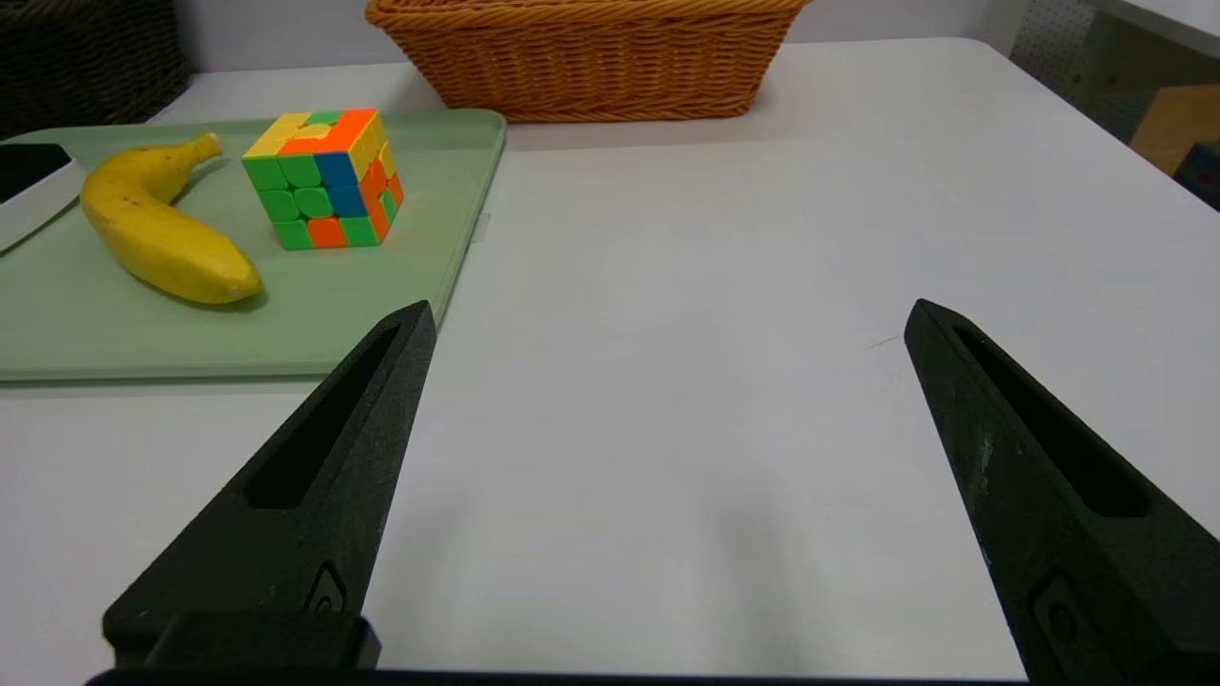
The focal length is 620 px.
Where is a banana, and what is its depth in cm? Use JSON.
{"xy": [167, 246], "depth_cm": 28.9}
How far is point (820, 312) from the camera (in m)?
0.281
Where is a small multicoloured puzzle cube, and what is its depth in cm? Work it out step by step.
Location: (319, 160)
Edge pixels: (253, 183), (398, 175)
Size in the image = sqrt((398 - 253)^2 + (183 - 175)^2) = 145 px
True size ≈ 7.5 cm
Depth = focal length * true size / size in the image = 620 * 7.5 / 145 = 32.1 cm
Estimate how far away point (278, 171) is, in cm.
30.5
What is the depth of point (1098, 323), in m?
0.266
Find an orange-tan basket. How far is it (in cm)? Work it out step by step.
Location: (544, 60)
Edge pixels: (412, 60), (770, 60)
Size in the image = 770 - 412 = 358 px
True size ≈ 24.1 cm
Depth = focal length * true size / size in the image = 620 * 24.1 / 358 = 41.7 cm
